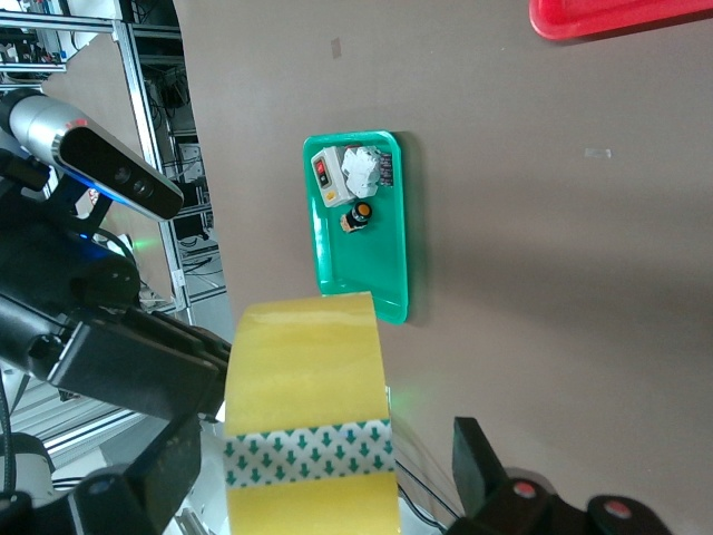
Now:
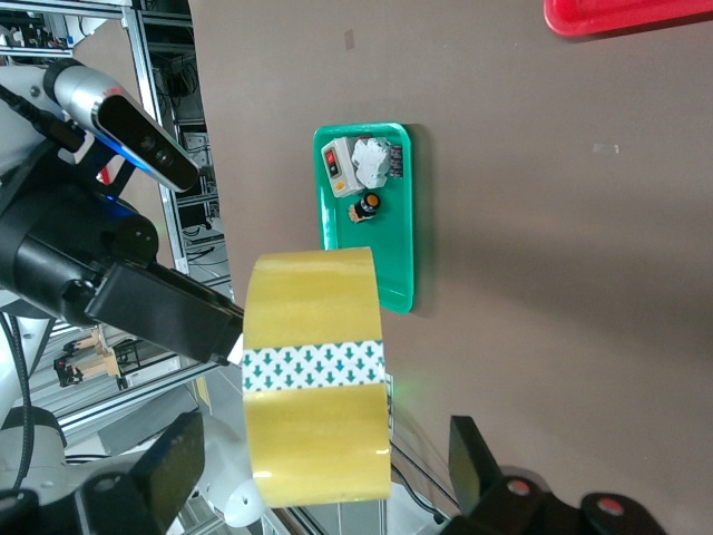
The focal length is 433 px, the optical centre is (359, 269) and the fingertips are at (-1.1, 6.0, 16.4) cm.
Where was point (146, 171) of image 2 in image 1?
[124, 203]
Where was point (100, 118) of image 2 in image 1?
[63, 154]
